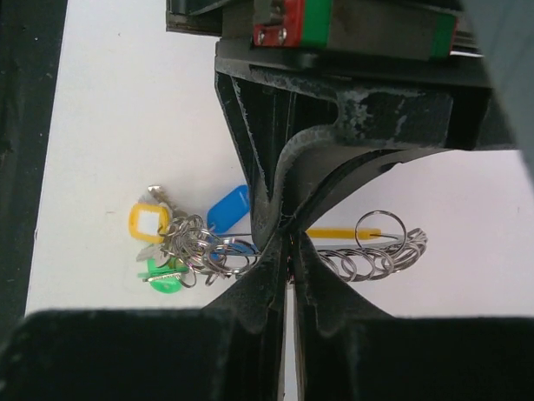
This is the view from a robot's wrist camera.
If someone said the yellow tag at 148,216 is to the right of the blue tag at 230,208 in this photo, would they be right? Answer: No
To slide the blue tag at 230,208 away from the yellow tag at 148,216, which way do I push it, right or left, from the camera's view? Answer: Right
